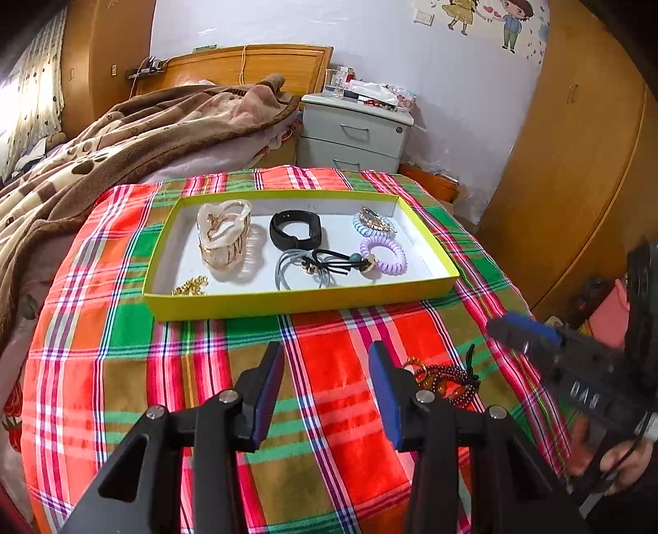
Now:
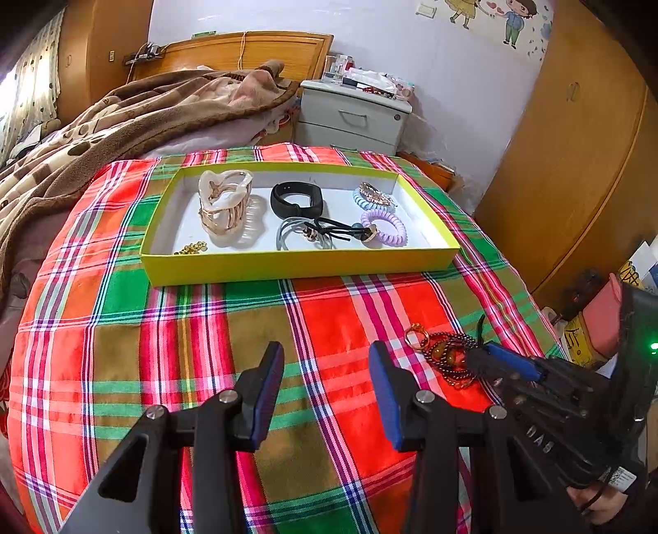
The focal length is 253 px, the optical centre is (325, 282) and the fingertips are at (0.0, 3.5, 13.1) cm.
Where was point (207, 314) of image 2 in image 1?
[210, 351]
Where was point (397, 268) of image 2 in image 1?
[396, 299]
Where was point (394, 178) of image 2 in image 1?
[394, 201]
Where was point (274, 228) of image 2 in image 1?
[273, 261]
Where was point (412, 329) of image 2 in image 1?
[409, 363]
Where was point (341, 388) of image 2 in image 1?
[337, 421]
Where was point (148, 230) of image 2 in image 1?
[151, 262]
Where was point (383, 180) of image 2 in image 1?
[383, 203]
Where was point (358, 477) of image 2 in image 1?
[351, 503]
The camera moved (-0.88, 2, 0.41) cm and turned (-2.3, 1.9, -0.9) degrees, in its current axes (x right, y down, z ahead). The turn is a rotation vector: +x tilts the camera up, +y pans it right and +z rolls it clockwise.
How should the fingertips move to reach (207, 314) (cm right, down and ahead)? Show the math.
In image 1: (210, 351)
Lens distortion: too large to triangulate
Estimated depth ≈ 16.3 cm
Right of the camera ≈ -8.2 cm
Down from the camera ≈ 2.2 cm
Offset = (right, down, depth) − fingertips = (-8.2, 2.2, 16.3) − (0.0, 3.5, 13.1) = (-8.2, -1.3, 3.2) cm
Between the fingers? no
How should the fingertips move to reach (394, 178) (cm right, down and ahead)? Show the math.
In image 1: (394, 201)
Lens distortion: too large to triangulate
Estimated depth ≈ 31.1 cm
Right of the camera ≈ 9.3 cm
Down from the camera ≈ -14.0 cm
Offset = (right, down, depth) − fingertips = (9.3, -14.0, 31.1) − (0.0, 3.5, 13.1) = (9.3, -17.5, 18.0) cm
Between the fingers? no
